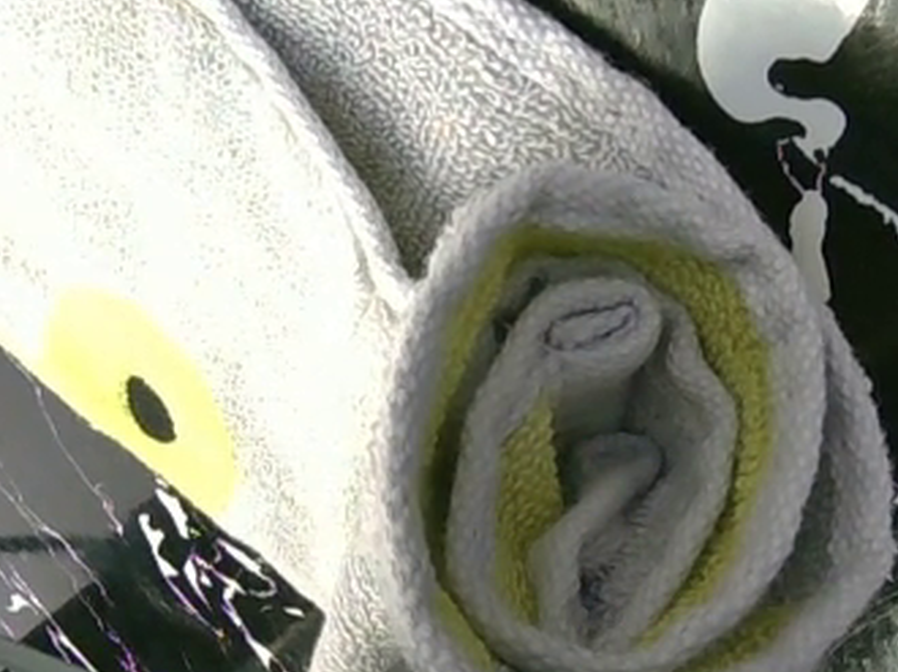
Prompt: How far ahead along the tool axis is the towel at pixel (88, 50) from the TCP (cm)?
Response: Roughly 5.9 cm ahead of the tips.

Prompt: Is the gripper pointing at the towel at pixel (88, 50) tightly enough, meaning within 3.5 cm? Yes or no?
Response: no

